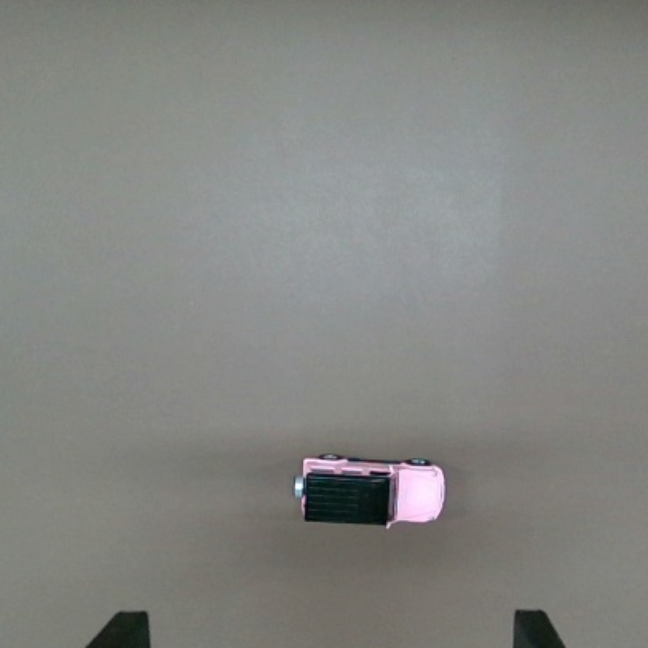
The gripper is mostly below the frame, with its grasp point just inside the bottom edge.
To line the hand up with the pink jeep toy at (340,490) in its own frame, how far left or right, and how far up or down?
0.6 in left, 2.1 in down
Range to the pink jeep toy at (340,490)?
around 20.4 in
